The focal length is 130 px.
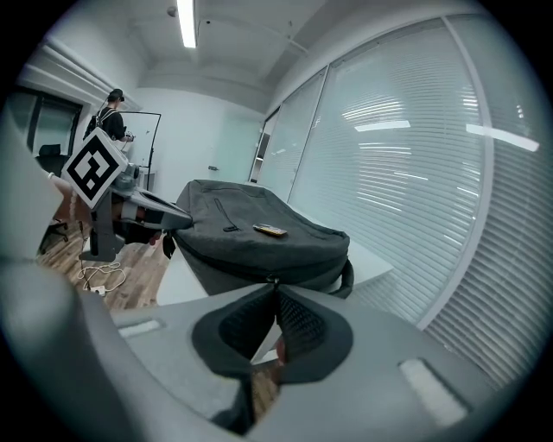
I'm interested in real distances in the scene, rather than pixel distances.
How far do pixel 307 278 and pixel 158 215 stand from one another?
0.206m

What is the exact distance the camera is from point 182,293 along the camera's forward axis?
10.9 centimetres

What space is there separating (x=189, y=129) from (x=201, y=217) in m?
3.195

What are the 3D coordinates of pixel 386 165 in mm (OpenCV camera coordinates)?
(480, -243, 446)

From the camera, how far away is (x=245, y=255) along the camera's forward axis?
0.365 feet

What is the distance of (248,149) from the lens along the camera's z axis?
273.5 cm

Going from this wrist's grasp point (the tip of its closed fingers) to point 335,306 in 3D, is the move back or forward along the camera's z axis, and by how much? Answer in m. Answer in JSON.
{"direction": "back", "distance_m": 0.043}

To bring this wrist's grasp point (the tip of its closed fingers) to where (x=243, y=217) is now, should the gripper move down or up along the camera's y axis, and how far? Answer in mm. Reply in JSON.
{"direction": "up", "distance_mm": 61}

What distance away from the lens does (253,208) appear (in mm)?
363

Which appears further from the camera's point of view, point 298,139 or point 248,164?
point 248,164

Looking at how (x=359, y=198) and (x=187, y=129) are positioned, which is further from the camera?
(x=187, y=129)

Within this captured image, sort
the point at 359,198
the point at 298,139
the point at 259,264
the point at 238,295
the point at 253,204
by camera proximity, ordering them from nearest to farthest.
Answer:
the point at 238,295 → the point at 259,264 → the point at 253,204 → the point at 359,198 → the point at 298,139

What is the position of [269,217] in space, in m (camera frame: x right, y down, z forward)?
(-0.023, -0.007, 0.367)

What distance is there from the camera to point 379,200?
471 mm

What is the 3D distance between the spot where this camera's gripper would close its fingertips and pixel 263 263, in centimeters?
1.7

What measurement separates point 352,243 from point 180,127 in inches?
137.16

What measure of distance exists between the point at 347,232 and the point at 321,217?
0.206 m

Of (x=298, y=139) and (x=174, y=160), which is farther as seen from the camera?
(x=174, y=160)

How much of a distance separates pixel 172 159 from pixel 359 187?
327.5cm

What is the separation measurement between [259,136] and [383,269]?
129.15 inches

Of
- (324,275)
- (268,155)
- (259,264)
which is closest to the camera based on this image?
(259,264)

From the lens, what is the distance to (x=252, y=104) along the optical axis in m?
2.397

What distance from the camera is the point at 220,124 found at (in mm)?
2327

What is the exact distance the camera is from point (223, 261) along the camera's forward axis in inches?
4.47

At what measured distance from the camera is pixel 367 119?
52.1 centimetres

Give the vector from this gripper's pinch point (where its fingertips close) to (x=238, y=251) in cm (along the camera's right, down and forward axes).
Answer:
(-2.7, -2.5, 0.4)

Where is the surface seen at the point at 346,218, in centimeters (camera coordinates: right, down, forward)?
(35.3, -0.9, 61.2)
